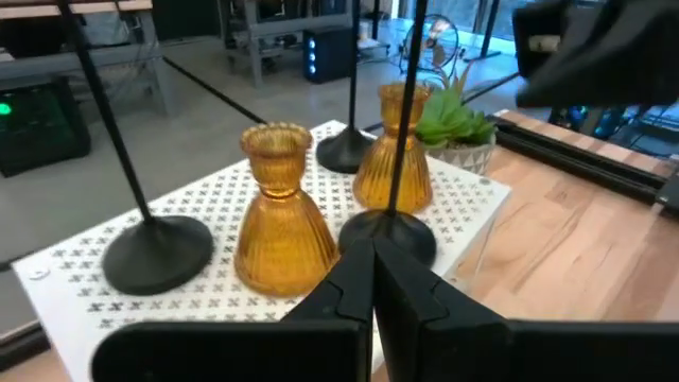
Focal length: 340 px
Can you measure point (420,301) to point (39,106) in metres? Leave out the unit. Answer: 2.76
Estimate depth: point (270,87). In metres, please. Leave out the unit. Answer: 3.38
Checking: how far is point (39,106) from my camera right now in metres? Leave out the unit. Answer: 2.05
